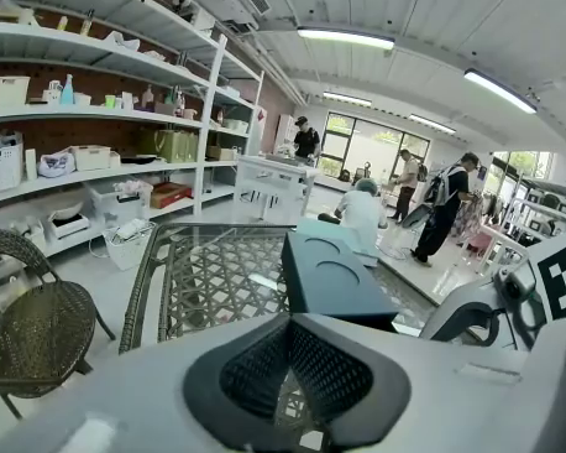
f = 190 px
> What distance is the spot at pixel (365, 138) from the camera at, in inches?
It's about 193.5 inches away.
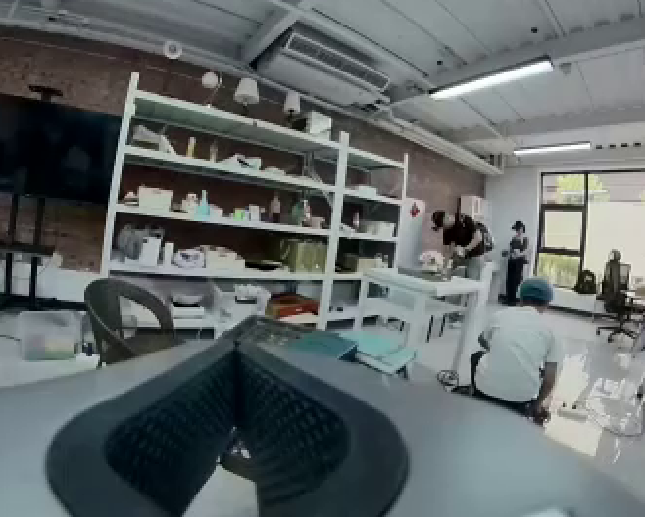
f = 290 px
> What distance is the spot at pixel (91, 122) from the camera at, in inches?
It's about 59.8 inches away.
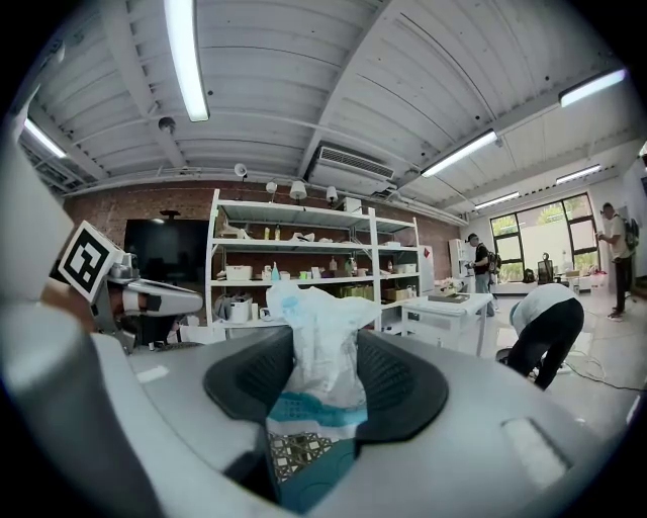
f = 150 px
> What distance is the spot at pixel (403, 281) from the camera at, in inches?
It's about 104.2 inches away.
